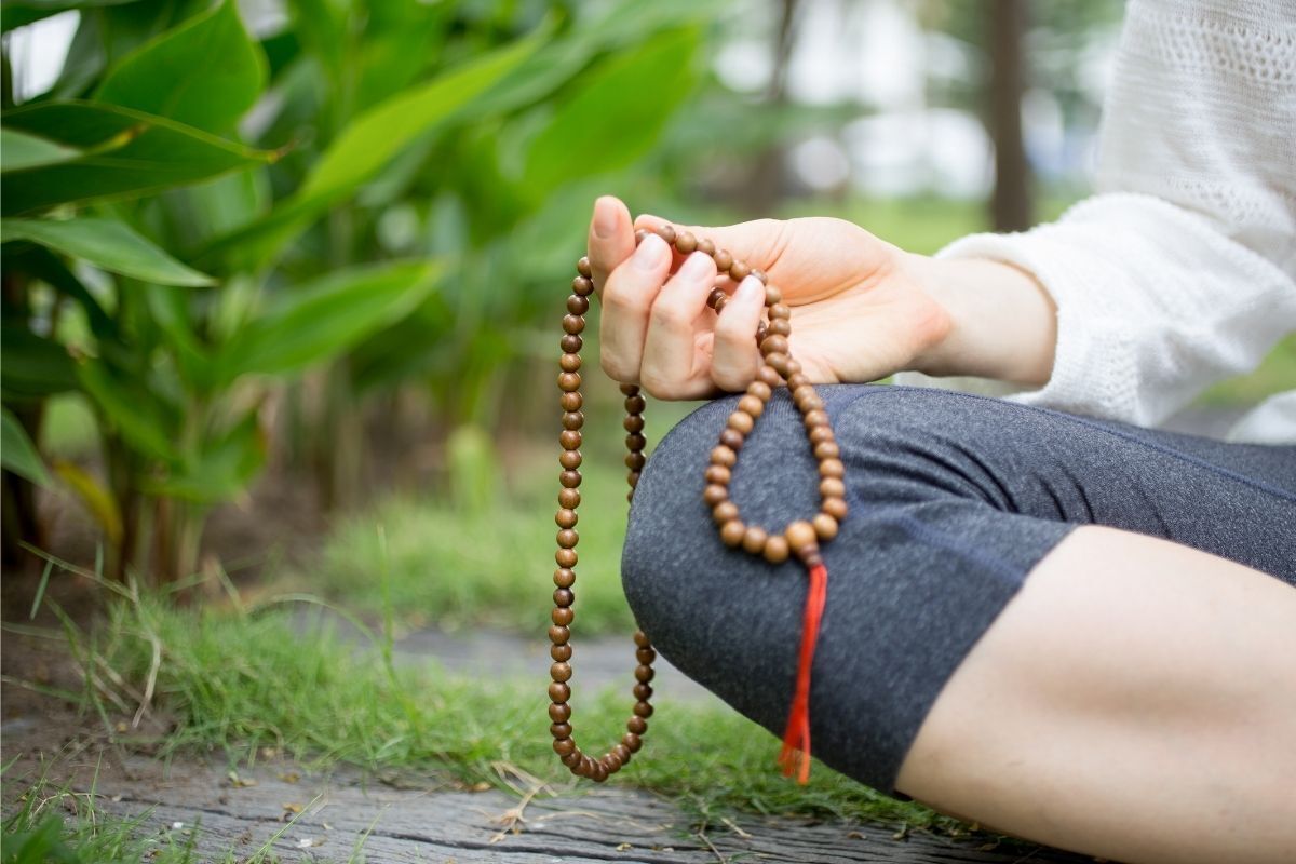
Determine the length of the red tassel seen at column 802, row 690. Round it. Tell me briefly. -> 7 centimeters end to end.
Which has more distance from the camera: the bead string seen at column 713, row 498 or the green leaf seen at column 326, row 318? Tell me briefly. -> The green leaf is the farther one.
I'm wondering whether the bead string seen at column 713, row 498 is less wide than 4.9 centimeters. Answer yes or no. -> No.
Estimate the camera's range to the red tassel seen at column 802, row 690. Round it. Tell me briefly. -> Looks like 57 centimeters.
